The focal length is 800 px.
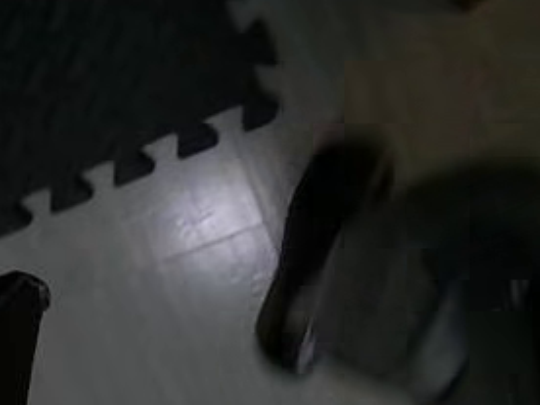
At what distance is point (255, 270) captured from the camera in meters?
0.633

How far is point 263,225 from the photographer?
2.065ft

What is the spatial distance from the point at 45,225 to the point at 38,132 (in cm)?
7.5

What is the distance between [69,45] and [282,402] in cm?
32.8

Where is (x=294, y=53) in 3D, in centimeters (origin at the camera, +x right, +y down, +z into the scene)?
(1.8, -11.2, 60.7)

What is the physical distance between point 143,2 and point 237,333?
26.8 centimetres

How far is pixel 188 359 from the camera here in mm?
643

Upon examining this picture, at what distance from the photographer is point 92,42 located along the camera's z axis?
0.606 meters

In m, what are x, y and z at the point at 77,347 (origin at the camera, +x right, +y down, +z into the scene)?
(-0.158, 0.119, 0.645)

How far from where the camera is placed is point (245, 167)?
0.620 m

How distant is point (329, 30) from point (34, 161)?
0.251 meters

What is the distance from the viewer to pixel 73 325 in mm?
642

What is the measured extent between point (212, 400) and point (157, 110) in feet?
0.780

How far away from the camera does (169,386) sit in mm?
647

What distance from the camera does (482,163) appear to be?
613 mm

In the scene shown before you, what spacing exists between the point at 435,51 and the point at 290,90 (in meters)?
0.111

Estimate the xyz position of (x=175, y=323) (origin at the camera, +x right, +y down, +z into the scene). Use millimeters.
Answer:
(-77, 98, 639)

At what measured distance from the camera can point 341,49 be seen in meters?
0.606
